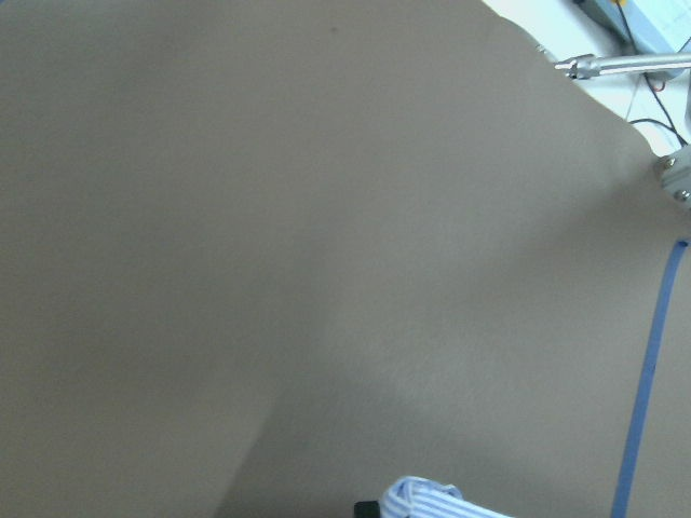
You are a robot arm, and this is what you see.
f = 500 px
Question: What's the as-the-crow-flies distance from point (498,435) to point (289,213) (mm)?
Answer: 153 mm.

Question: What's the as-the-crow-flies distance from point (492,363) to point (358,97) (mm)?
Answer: 165 mm.

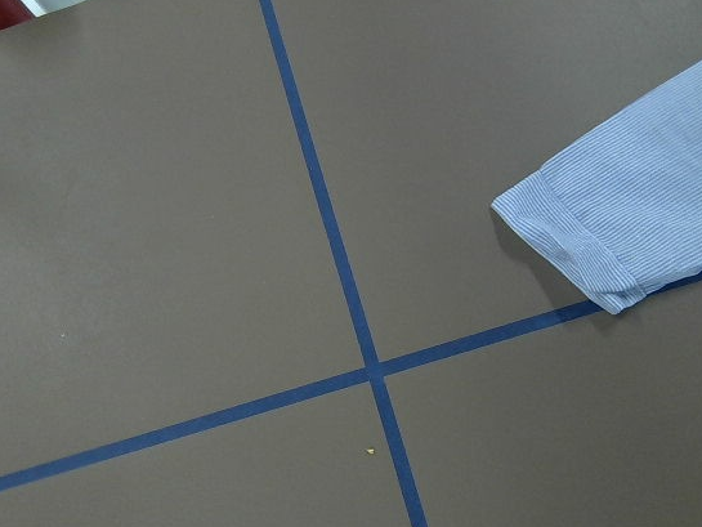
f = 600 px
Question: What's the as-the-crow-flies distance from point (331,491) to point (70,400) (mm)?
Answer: 207 mm.

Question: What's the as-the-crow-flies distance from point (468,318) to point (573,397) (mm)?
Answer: 86 mm.

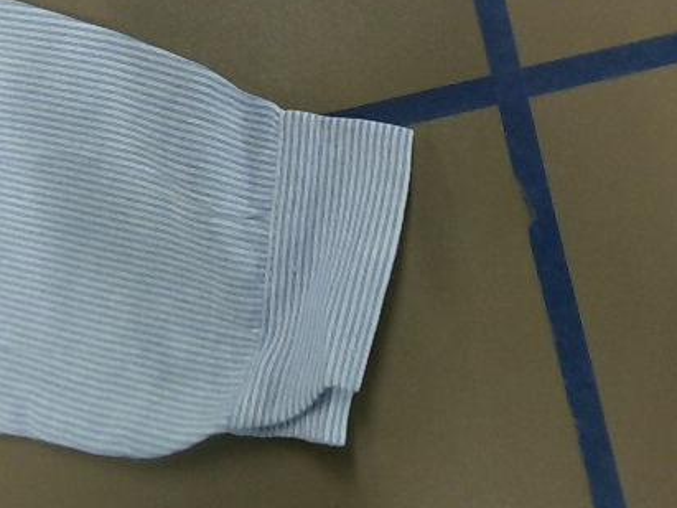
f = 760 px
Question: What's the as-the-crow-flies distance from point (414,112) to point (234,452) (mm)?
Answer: 126 mm.

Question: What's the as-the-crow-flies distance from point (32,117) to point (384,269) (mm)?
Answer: 128 mm.

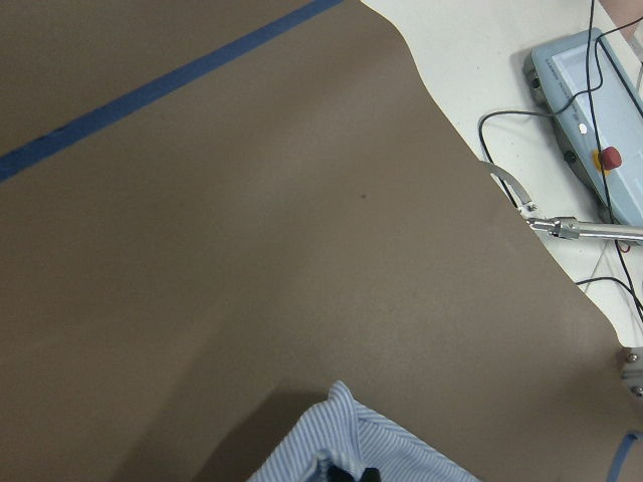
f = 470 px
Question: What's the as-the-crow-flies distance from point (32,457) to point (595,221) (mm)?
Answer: 666 mm.

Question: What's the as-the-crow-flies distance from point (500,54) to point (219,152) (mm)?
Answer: 517 mm.

